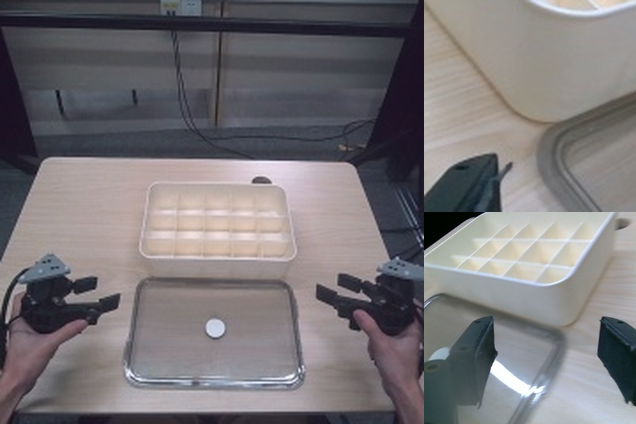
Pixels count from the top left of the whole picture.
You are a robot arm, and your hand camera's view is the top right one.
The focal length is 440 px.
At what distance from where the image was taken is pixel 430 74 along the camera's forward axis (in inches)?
10.06

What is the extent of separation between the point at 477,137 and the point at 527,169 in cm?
3.1

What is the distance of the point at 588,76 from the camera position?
0.722 feet

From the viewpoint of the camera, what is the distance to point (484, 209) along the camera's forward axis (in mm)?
89

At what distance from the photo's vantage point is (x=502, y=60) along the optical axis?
0.226m

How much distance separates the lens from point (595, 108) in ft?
0.835

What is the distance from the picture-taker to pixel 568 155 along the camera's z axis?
0.749ft

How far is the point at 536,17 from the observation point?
0.610 ft

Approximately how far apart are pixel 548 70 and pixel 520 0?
0.036 metres

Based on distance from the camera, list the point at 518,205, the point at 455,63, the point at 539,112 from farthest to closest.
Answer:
the point at 455,63
the point at 539,112
the point at 518,205

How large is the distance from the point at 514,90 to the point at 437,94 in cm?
4.5

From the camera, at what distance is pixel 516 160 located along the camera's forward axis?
22.1 cm

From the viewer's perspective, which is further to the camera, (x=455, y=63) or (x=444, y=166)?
(x=455, y=63)

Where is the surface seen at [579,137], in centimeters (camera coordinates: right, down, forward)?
(2.7, 1.7, 23.8)

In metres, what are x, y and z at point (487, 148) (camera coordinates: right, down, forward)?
(-0.021, 0.022, 0.224)

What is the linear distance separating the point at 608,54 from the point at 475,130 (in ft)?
0.260
